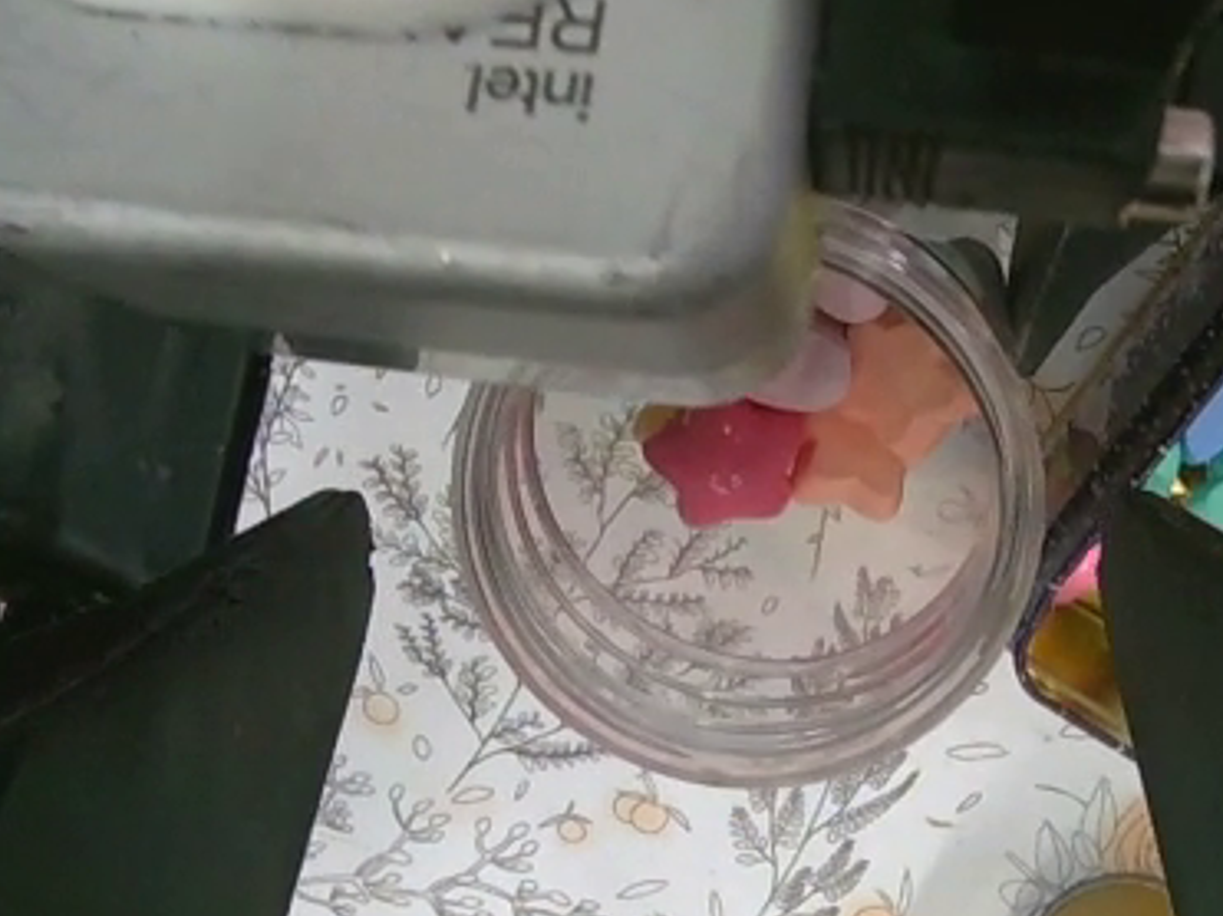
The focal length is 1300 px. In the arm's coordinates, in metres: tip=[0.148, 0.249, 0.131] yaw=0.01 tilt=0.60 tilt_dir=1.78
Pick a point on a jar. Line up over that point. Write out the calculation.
Jar: pixel (720, 700)
Where the gripper would land: (775, 407)
Error right in the image ≈ -0.003 m
Error up in the image ≈ -0.026 m
Image right, in the arm's axes = (cos(yaw), sin(yaw)) = (cos(0.01), sin(0.01)) = (1.000, 0.010)
Image up, in the arm's axes = (-sin(yaw), cos(yaw)) = (-0.010, 1.000)
Move = error right × image right + error up × image up = -0.003 × (1.000, 0.010) + (-0.026) × (-0.010, 1.000) = (-0.003, -0.026) m
New position = tip + move = (0.148, 0.249) + (-0.003, -0.026) = (0.145, 0.223) m
Distance to move = √((-0.003)² + (-0.026)²) = 0.026 m
Lined up to begin with (within 0.02 m)? 0.026 ≥ 0.02, so no
